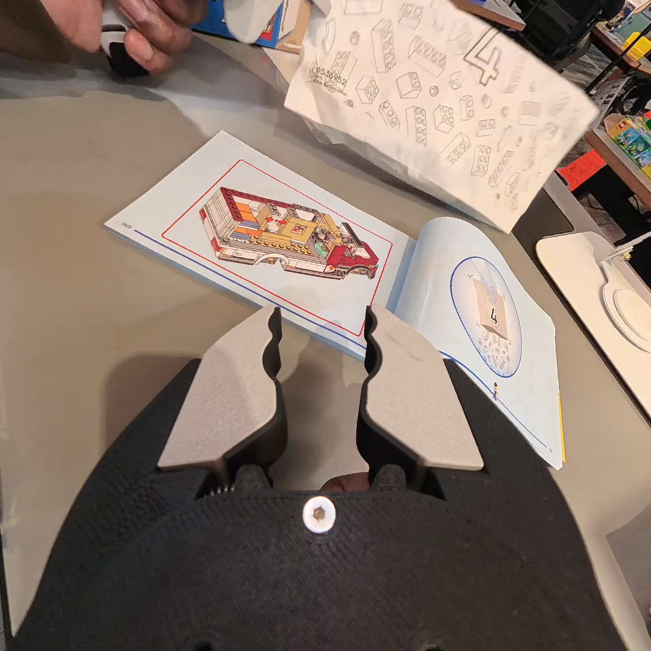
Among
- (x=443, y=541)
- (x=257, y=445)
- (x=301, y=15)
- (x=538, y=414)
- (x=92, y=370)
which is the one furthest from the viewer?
(x=301, y=15)

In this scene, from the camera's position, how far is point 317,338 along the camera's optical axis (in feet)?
0.582

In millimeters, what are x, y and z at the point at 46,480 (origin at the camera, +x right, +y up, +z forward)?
(-115, -64, 113)

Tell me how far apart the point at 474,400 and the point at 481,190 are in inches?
10.09

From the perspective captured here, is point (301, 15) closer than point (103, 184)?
No

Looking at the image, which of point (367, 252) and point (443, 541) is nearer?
point (443, 541)

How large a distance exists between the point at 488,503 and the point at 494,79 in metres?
0.294

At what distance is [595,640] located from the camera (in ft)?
0.131

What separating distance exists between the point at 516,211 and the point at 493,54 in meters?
0.130

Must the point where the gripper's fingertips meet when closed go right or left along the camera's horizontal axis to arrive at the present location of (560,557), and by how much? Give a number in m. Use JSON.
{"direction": "right", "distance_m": 0.042}

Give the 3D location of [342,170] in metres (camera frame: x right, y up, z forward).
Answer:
(0.016, 0.145, 0.255)

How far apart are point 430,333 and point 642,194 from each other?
1519mm

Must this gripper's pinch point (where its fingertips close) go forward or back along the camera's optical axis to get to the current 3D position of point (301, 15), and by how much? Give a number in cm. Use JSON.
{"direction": "forward", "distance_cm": 19.7}

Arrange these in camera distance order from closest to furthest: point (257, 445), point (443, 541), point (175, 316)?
1. point (443, 541)
2. point (257, 445)
3. point (175, 316)

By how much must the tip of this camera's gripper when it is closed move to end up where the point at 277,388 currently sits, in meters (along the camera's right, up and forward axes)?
(-0.013, -0.027, -0.063)

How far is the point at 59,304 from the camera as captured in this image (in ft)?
0.458

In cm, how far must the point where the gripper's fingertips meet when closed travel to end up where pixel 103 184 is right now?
16.5

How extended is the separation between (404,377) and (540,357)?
0.207 meters

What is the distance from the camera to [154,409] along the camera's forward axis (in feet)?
0.245

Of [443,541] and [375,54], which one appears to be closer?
[443,541]

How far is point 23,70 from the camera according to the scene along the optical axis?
0.190m

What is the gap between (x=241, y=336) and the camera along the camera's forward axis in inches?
4.08

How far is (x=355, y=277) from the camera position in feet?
0.666

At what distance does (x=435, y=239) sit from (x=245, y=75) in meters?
0.251

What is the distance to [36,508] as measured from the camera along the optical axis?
0.109 m

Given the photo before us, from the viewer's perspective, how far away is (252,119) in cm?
24.4

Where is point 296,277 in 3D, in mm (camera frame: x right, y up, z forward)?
(-20, 33, 188)
